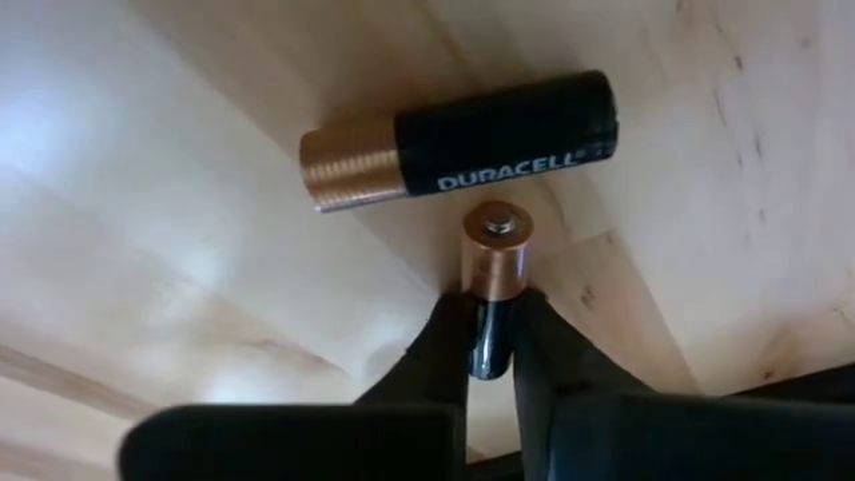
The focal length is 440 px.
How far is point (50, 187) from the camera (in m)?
0.070
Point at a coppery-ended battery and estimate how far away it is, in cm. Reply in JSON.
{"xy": [524, 131], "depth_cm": 6.1}
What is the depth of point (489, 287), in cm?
8.4
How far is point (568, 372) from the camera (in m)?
0.068
